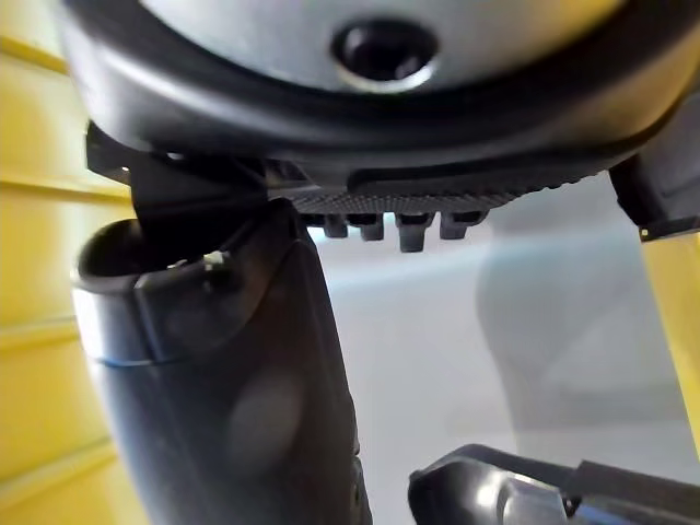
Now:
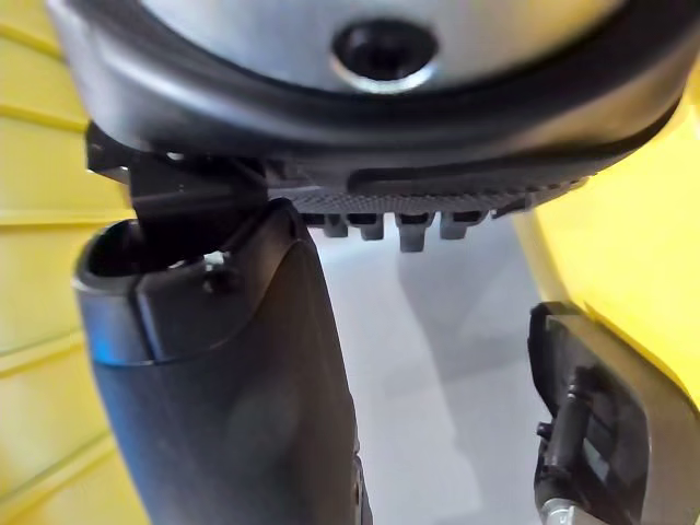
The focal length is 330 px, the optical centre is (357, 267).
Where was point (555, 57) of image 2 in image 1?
on the gripper
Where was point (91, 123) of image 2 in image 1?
on the gripper
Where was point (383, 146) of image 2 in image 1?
on the gripper
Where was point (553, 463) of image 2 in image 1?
out of view
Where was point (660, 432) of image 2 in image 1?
out of view
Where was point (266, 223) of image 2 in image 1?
on the gripper
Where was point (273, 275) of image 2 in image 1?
on the gripper
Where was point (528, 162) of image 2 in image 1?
on the gripper
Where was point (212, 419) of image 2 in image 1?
on the gripper
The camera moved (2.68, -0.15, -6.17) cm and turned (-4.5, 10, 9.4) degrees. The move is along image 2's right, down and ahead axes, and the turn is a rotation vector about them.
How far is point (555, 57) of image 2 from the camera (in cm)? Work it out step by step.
Same point in image 1: it moves with the camera, so can't triangulate
Estimated depth ~ 5.0 cm
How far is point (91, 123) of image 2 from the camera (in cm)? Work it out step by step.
Same point in image 1: it moves with the camera, so can't triangulate
Estimated depth ~ 6.4 cm
